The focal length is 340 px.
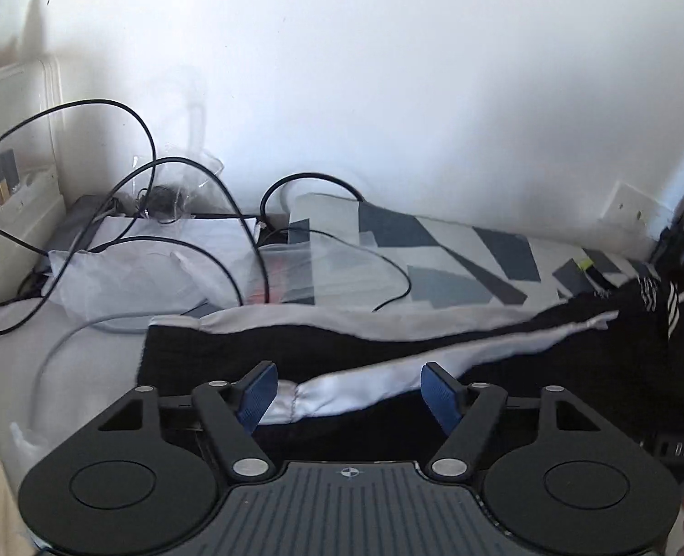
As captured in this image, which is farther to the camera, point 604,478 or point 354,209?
point 354,209

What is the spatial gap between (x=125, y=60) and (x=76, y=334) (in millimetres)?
300

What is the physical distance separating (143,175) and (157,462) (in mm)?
409

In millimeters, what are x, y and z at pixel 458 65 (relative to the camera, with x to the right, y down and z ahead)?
(137, -254, 328)

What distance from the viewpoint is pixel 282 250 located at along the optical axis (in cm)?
35.7

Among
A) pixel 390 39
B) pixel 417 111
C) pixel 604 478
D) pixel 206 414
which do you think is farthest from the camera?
pixel 417 111

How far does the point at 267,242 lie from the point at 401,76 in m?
0.246

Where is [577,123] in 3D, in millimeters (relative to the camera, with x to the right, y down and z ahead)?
(348, -235, 377)

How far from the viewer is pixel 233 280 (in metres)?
0.315

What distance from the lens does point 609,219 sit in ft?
1.641

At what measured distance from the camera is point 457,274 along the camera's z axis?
0.379 metres

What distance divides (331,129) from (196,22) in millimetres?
207

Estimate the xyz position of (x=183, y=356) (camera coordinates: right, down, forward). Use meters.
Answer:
(-0.101, 0.049, 0.194)

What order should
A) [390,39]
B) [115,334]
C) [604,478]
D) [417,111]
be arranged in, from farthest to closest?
[417,111], [390,39], [115,334], [604,478]

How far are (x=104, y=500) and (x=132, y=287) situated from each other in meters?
0.289

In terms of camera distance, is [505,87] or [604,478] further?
[505,87]

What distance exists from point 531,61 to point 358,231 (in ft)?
1.070

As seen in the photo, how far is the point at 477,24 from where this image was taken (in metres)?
0.290

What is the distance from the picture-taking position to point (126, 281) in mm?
285

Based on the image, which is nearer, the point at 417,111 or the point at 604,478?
the point at 604,478

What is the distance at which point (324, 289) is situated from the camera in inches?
12.88

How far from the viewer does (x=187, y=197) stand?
0.385 m

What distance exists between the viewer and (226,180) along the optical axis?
1.300ft
